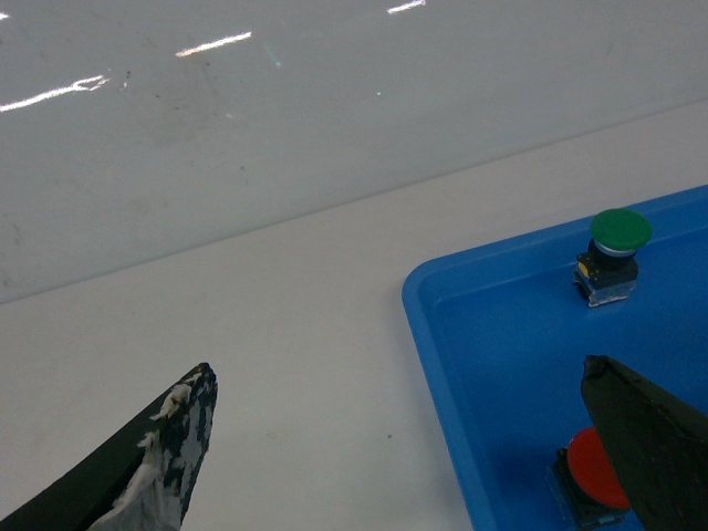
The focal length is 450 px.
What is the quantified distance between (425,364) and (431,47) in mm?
325

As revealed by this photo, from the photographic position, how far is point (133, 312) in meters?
0.46

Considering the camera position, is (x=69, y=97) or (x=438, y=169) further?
(x=438, y=169)

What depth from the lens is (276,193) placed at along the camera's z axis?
508 millimetres

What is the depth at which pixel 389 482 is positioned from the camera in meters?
0.30

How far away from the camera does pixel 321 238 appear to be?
48.0 centimetres

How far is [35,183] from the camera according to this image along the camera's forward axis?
0.46 m

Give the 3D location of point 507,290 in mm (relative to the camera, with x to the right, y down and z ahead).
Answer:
(123, 10, 383)

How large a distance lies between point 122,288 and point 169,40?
0.26 metres

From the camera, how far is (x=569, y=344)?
0.34 metres

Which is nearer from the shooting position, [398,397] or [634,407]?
[634,407]

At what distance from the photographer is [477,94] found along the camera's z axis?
483mm

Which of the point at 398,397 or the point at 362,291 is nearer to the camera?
the point at 398,397

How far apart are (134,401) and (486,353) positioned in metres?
0.30

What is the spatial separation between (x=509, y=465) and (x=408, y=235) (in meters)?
0.24

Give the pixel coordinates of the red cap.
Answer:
(596, 470)

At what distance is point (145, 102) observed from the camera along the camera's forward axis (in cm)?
44.0

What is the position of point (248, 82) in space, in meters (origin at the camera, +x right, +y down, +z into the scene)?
(-0.115, -0.197, 0.445)
